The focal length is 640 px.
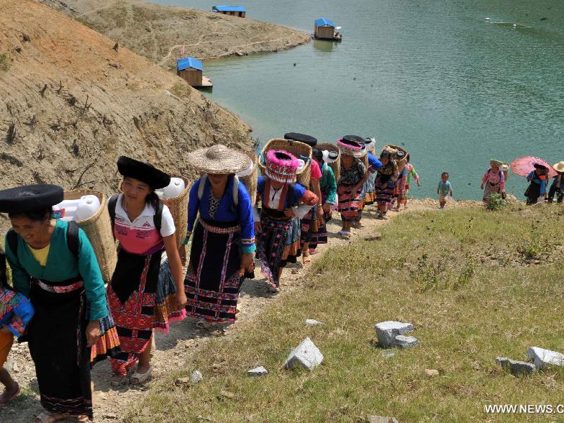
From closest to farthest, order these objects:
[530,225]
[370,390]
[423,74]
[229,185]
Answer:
[370,390] → [229,185] → [530,225] → [423,74]

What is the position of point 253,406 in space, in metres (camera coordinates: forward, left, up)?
(5.11, 0.23, -1.55)

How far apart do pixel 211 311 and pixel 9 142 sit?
439 inches

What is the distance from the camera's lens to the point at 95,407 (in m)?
5.42

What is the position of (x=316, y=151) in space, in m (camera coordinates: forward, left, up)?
(10.03, -0.53, 0.94)

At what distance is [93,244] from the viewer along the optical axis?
222 inches

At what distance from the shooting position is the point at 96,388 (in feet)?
18.8

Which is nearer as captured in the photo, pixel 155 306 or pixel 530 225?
pixel 155 306

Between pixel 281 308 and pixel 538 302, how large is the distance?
2.88 metres

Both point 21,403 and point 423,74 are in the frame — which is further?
point 423,74

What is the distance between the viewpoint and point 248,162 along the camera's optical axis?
21.6ft

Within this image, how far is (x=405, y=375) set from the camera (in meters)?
5.29

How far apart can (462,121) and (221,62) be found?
76.1 ft

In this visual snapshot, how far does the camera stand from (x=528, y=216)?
42.5ft

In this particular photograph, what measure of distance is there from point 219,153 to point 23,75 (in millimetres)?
12827

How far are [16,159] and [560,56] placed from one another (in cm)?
4180

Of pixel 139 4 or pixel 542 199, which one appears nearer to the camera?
pixel 542 199

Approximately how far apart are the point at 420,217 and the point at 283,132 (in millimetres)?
16813

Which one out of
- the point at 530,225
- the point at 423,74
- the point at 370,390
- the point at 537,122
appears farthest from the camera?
the point at 423,74

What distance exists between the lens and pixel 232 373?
19.1ft

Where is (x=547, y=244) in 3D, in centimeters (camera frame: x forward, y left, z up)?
(964, -396, -50)

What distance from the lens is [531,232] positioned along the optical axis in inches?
425

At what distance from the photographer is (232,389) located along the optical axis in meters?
5.43
